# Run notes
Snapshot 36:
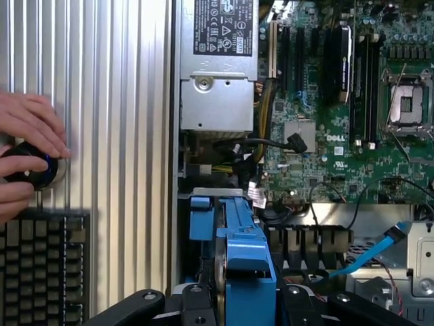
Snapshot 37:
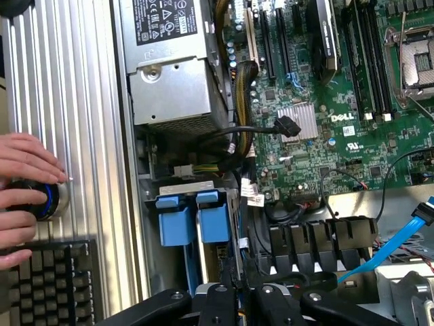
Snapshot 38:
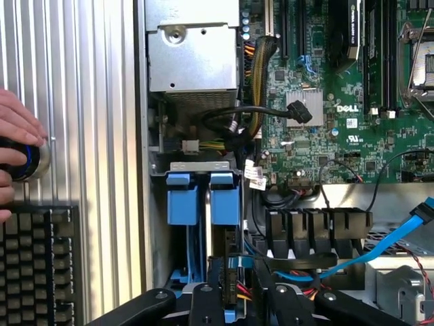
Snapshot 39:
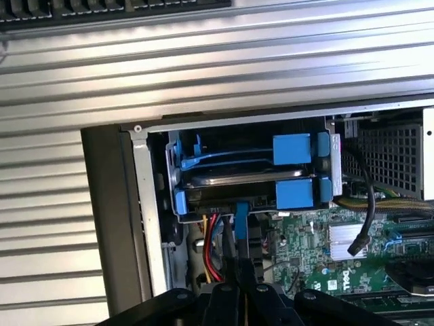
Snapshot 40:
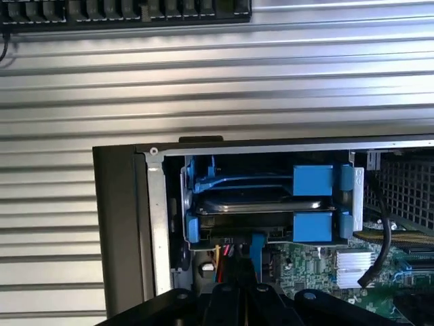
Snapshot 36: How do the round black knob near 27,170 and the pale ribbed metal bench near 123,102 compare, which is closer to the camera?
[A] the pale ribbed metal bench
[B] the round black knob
B
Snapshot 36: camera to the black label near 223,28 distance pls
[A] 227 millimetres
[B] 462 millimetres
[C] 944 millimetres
A
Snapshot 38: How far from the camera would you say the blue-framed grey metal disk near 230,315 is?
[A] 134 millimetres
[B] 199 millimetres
B
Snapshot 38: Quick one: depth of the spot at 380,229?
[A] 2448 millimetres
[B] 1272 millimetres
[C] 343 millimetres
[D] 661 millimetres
C
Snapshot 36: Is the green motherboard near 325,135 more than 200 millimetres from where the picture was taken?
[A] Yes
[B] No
A
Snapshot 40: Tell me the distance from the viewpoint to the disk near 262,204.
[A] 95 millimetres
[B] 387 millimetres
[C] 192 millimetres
C
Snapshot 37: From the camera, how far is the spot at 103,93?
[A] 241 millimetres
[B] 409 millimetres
B
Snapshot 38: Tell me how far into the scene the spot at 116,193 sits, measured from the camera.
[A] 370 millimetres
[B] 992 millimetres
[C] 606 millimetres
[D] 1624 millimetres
A
